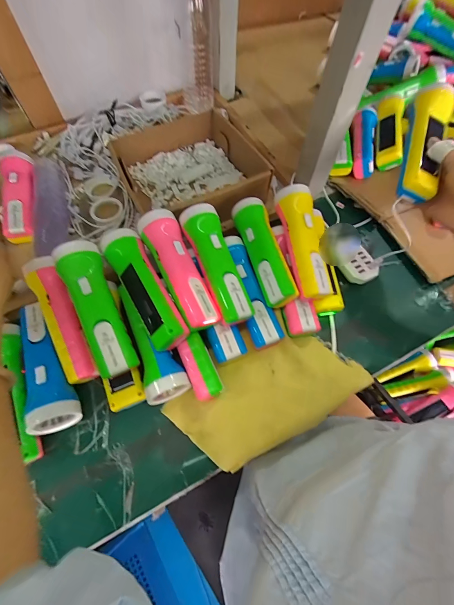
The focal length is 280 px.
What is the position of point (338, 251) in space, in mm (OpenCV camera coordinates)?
(172, -79, 425)

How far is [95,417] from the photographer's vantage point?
34.0 cm

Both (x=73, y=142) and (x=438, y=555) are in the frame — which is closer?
(x=438, y=555)

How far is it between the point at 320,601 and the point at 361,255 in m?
0.39

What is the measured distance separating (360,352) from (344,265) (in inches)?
5.24

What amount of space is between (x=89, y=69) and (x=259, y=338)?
2.059 ft

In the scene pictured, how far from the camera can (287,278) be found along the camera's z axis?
0.36 meters

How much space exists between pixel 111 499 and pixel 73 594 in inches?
6.66

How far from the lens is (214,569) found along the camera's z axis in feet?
1.30

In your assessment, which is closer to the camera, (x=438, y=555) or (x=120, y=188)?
(x=438, y=555)

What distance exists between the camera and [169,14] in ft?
1.59

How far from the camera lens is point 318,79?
66.3 centimetres

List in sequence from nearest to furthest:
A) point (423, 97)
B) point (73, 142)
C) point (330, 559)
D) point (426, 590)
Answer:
point (426, 590), point (330, 559), point (423, 97), point (73, 142)

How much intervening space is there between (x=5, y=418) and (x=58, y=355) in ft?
0.34

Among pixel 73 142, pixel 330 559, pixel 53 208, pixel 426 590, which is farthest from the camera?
pixel 73 142

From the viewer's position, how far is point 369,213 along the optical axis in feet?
1.57

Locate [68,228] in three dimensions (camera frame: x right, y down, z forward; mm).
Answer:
(-258, -120, 450)

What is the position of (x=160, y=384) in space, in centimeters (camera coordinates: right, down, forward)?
(-7.6, 9.4, 31.4)

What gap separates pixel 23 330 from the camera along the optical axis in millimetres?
347

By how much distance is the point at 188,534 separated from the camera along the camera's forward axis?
415 mm

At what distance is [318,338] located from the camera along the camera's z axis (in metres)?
0.39

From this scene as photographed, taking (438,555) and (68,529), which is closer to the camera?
(438,555)

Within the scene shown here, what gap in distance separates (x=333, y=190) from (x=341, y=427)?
413mm
